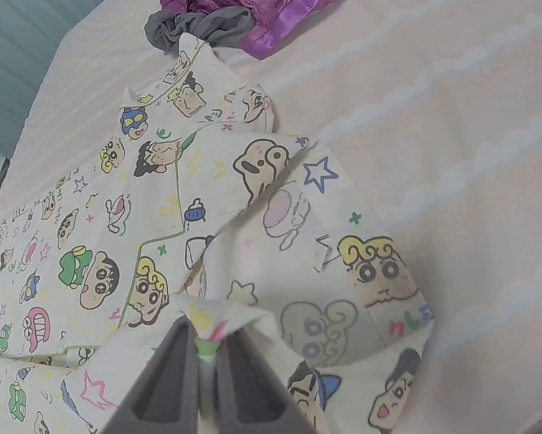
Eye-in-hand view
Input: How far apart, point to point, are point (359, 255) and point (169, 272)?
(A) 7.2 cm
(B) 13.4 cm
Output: B
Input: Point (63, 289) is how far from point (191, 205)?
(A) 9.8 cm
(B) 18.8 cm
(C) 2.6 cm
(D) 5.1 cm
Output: B
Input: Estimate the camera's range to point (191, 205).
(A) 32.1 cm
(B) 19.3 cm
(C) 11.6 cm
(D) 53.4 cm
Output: B
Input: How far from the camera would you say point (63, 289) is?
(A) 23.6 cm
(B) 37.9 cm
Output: A
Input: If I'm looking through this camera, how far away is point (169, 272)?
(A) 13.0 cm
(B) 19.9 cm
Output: B
